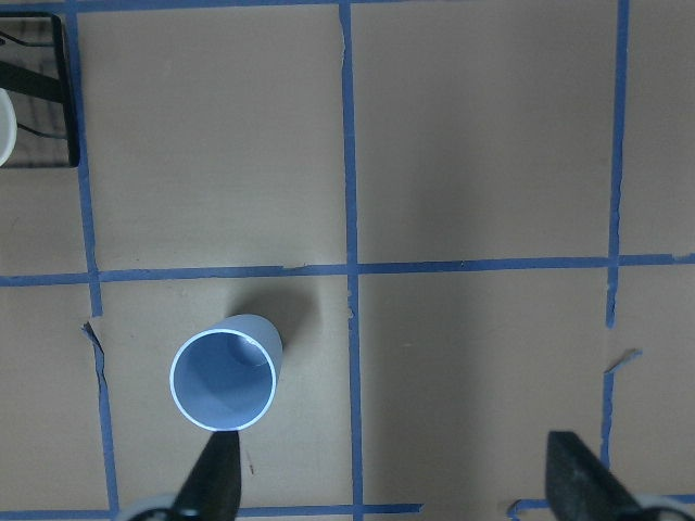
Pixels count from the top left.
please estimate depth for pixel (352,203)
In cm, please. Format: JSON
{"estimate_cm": 45.8}
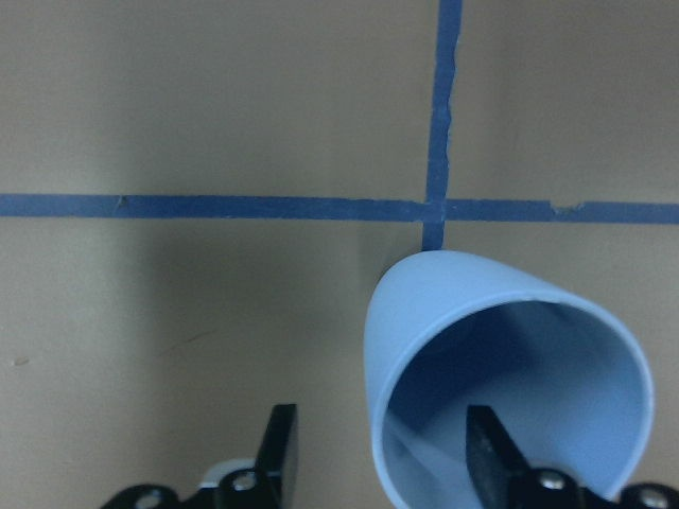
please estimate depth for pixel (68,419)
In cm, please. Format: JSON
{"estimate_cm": 23.6}
